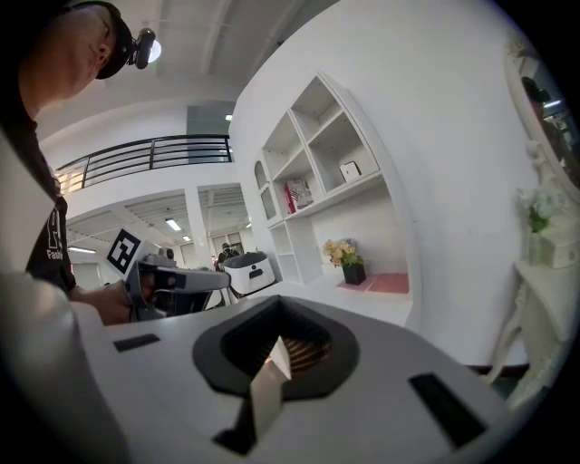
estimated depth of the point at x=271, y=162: 1.060 m
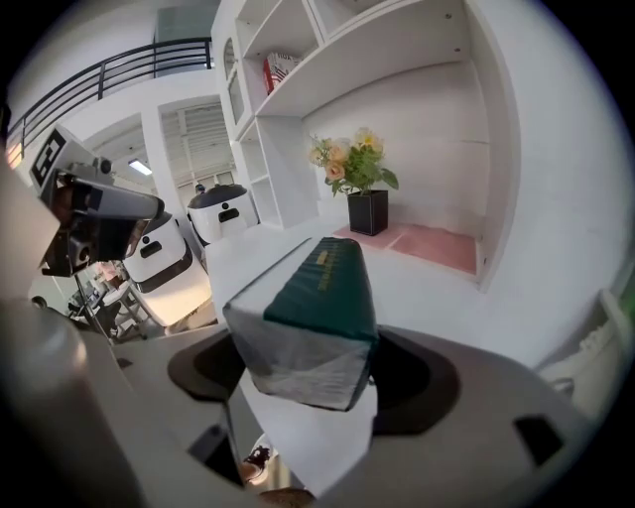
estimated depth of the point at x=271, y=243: 0.585 m
